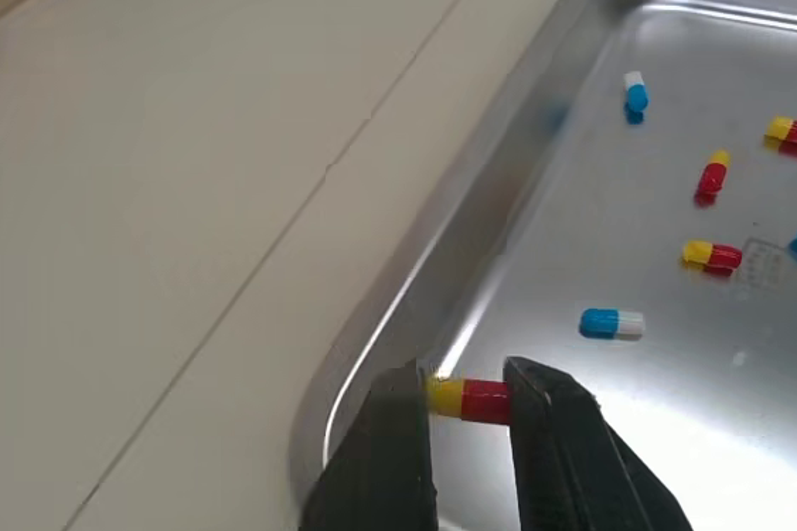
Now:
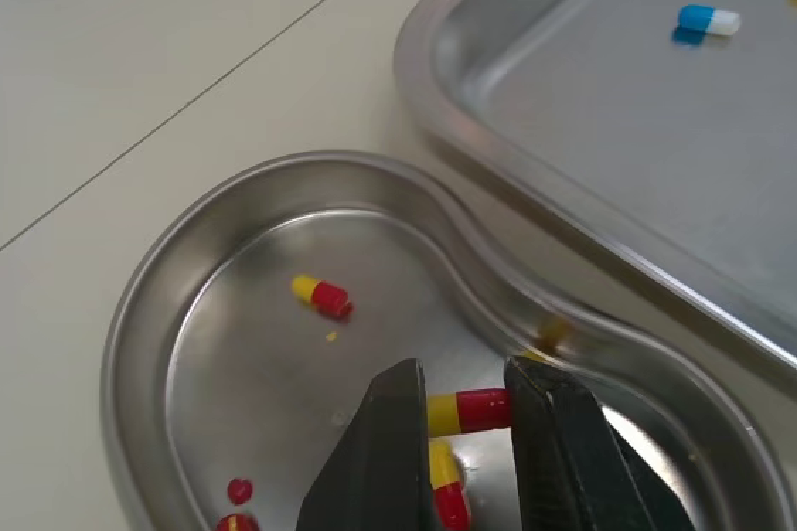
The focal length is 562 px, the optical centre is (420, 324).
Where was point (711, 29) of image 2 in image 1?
[618, 328]
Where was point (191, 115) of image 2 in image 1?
out of view
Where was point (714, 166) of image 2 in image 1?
hidden
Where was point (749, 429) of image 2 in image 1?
out of view
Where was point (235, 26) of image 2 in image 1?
[98, 400]
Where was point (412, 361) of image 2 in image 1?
on the gripper
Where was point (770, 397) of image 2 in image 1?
out of view
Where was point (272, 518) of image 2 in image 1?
out of view
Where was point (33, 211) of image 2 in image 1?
out of view
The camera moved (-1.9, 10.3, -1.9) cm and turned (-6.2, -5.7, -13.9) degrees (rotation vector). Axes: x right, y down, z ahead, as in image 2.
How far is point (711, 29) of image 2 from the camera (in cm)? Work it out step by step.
Same point in image 1: (618, 328)
Lens distortion: small
Without the rotation = (618, 328) rotated by (6.2, 5.7, 13.9) degrees = (683, 323)
Parallax in y = 323 - 29 = 294 px
Pixels from centre = 323 - 324 = -1 px
Depth = (focal length · move down - pixels from centre · move ahead) / parallax = (562 · 10.3 - (-1) · (-1.9)) / 294 = (5788.6 - 1.9) / 294 = 5786.7 / 294 = 19.7 cm
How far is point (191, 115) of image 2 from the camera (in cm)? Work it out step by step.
Same point in image 1: out of view, so can't triangulate
Depth by eye ≈ 21.1 cm
